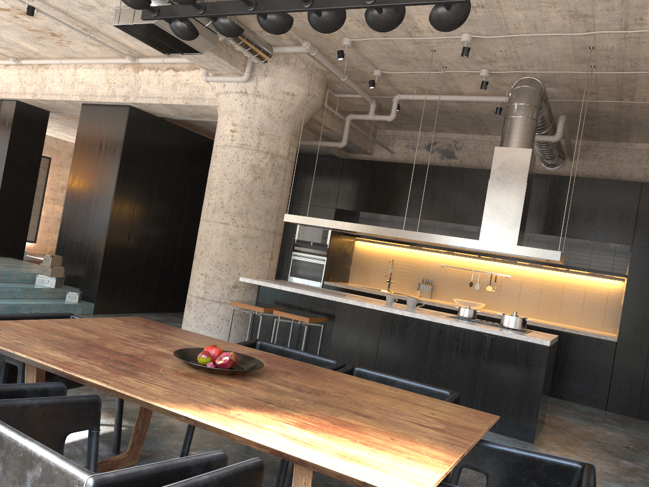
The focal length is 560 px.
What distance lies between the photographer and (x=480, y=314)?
815 centimetres

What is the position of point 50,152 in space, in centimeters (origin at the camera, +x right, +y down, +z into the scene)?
(-805, -267, 1651)

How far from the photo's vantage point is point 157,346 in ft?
9.73

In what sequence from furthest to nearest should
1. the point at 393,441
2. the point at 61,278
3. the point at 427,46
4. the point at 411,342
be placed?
1. the point at 61,278
2. the point at 427,46
3. the point at 411,342
4. the point at 393,441

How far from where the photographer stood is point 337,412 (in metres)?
2.29

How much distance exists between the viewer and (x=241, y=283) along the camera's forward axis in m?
6.87

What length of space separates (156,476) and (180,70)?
6748mm

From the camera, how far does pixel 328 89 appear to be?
7.27 metres

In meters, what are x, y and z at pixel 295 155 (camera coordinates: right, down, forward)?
(-0.38, -1.15, 7.34)

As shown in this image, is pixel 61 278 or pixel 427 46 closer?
pixel 427 46

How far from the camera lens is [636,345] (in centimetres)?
721

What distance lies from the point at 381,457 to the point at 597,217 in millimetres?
6762

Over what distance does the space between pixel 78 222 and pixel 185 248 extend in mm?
1796

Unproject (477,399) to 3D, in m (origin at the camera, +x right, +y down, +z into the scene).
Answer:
(1.46, 1.49, 5.37)

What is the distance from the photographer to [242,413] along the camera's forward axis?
206cm

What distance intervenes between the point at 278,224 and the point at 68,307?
3101 millimetres

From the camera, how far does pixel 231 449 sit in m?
3.75

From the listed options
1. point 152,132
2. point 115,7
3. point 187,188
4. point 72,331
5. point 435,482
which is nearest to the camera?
point 435,482

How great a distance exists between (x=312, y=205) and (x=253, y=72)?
3.25 meters

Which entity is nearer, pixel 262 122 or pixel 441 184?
pixel 262 122

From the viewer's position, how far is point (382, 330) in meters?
5.87

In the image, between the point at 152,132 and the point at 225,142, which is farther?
the point at 152,132

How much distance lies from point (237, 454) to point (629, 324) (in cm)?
578
